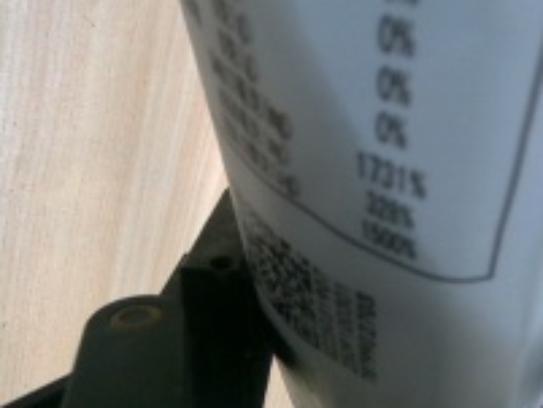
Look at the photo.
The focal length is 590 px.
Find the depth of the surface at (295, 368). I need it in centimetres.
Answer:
roughly 8.4 centimetres
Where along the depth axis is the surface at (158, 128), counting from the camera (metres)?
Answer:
roughly 0.225 metres
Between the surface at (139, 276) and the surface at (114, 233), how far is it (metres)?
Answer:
roughly 0.026 metres
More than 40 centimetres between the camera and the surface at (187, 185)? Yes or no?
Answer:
no
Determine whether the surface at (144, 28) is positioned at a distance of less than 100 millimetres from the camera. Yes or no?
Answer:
no
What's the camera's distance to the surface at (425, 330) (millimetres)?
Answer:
roughly 61 millimetres
